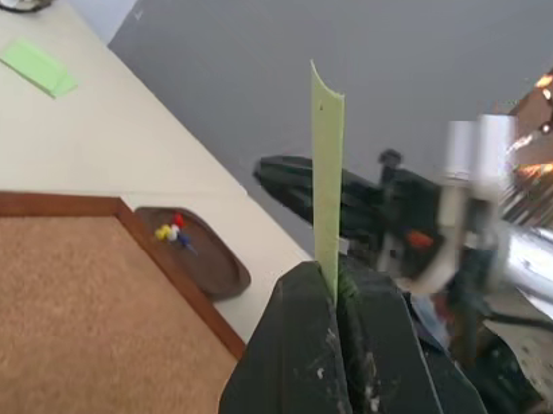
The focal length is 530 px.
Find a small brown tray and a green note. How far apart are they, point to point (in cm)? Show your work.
Small brown tray: pixel (215, 268), depth ≈ 39.8 cm
Green note: pixel (23, 57), depth ≈ 49.7 cm
Gap across the image ≈ 27.6 cm
Depth gap = 49.7 - 39.8 = 9.9 cm
Total distance = sqrt(gap across the image^2 + depth gap^2) = sqrt(27.6^2 + 9.9^2) = 29.3 cm
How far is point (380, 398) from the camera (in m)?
0.060
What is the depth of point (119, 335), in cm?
26.1
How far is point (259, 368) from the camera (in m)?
0.067
